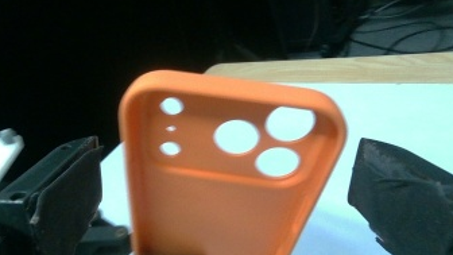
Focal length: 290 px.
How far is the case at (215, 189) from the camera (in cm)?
11.4
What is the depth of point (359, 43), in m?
1.59
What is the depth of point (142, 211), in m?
0.14
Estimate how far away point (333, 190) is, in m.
0.28
